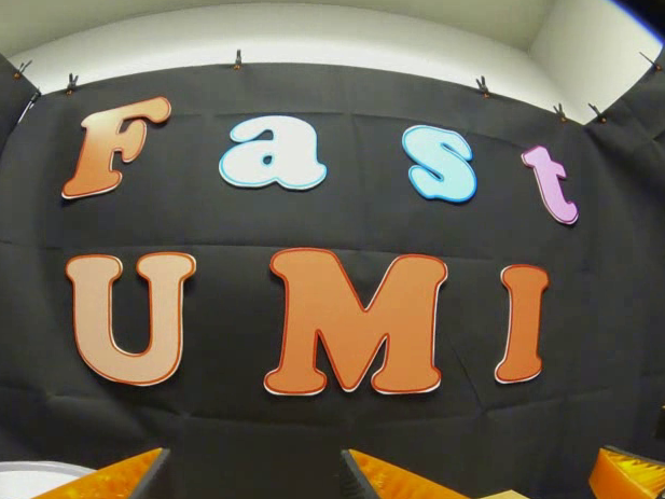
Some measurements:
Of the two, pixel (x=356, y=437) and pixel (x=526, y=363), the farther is pixel (x=526, y=363).
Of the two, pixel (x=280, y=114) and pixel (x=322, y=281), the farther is pixel (x=280, y=114).
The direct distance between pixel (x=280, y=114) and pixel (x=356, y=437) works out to 75.0 centimeters.
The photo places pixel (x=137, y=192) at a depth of 57.9 centimeters.
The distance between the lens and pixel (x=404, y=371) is 53.6 centimeters.
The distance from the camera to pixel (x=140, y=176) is 59.6 centimeters.
